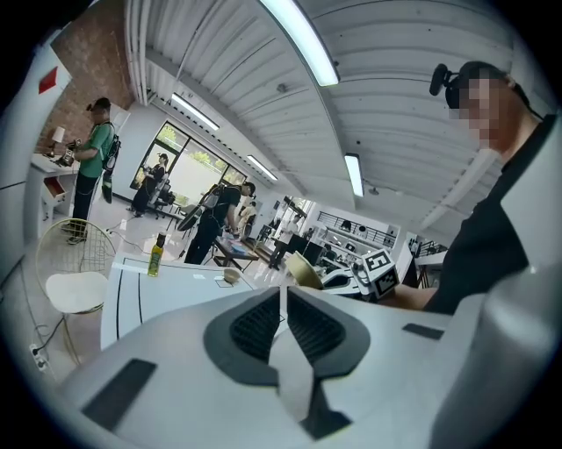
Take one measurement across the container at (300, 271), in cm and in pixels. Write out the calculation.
Physical size ≈ 5.6 cm
Edge pixels: (293, 280), (313, 267)
Apparent size = sqrt((313 - 293)^2 + (280 - 267)^2) = 24 px
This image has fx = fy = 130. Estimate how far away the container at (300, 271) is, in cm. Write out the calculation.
Depth = focal length * physical size / apparent size = 130 * 5.6 / 24 = 30.3 cm
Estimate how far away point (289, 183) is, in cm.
420.9
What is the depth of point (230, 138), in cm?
322.8
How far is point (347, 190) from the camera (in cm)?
323.2
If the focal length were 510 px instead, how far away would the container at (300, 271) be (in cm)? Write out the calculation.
Depth = focal length * physical size / apparent size = 510 * 5.6 / 24 = 119.0 cm
